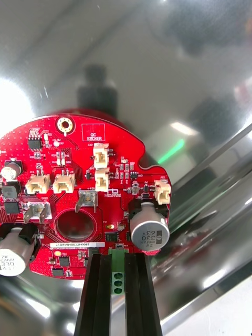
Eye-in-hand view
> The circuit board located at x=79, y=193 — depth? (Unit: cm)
The depth is 9.9 cm.
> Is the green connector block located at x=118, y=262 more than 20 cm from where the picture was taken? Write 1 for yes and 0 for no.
0
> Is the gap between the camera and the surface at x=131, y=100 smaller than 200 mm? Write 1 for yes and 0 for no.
1
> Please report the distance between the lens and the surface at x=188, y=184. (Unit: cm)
Maybe 12.4 cm.
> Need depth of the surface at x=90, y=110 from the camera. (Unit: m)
The camera is 0.106 m from the surface at x=90, y=110.
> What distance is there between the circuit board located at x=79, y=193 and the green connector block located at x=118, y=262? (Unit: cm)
Approximately 3.7 cm.
